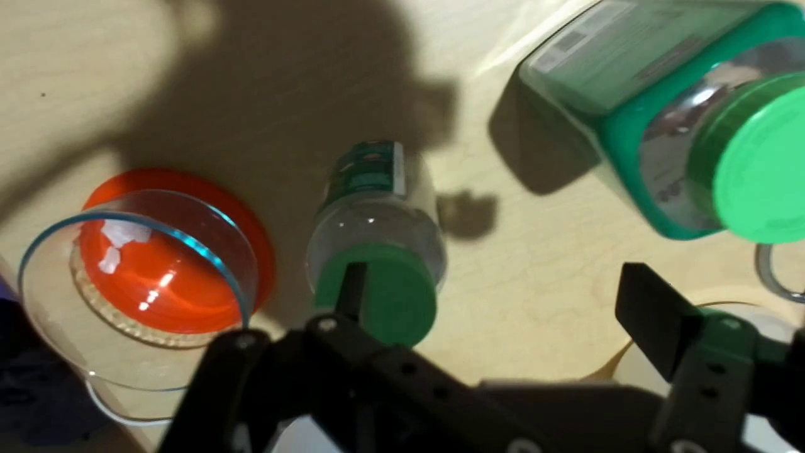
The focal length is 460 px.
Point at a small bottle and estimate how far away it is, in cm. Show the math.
Position in the image: (375, 228)
Edges: (315, 225), (445, 254)
Size in pixels = sqrt((445 - 315)**2 + (254 - 225)**2) = 133 px
Actual size ~ 7.0 cm
Distance = focal length * actual size / size in pixels = 460 * 7.0 / 133 = 24.2 cm
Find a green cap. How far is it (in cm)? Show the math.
Position in the image: (398, 309)
Edges: (328, 260), (434, 316)
Size in pixels = sqrt((434 - 328)**2 + (316 - 260)**2) = 120 px
Actual size ~ 5.7 cm
Distance = focal length * actual size / size in pixels = 460 * 5.7 / 120 = 21.9 cm
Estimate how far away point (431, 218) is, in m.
0.254
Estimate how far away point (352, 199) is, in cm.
24.5
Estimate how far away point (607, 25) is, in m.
0.260
